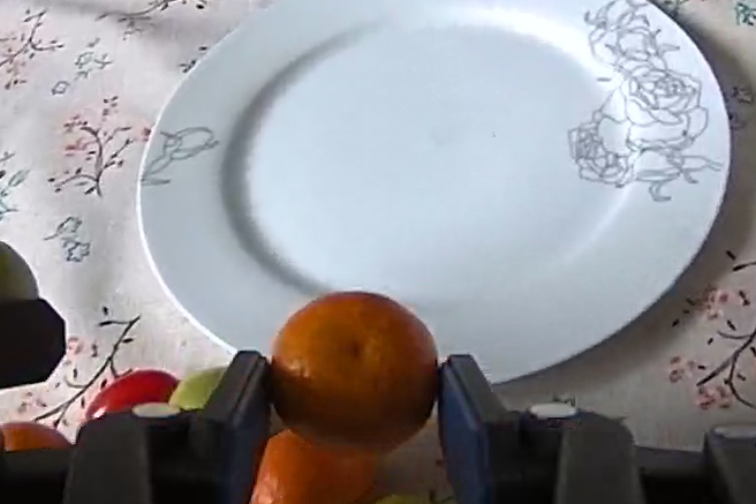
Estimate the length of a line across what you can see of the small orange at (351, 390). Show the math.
True size ≈ 2.6 cm
Endpoints: (343, 445), (366, 293)
Size in the image = sqrt((366 - 343)^2 + (445 - 293)^2) = 154 px
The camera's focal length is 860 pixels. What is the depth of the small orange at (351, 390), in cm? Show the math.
Depth = focal length * true size / size in the image = 860 * 2.6 / 154 = 14.5 cm
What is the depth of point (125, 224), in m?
0.307
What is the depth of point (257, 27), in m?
0.351
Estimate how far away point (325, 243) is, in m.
0.277
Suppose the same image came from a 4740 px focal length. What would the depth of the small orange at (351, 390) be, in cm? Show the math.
Depth = focal length * true size / size in the image = 4740 * 2.6 / 154 = 80.0 cm
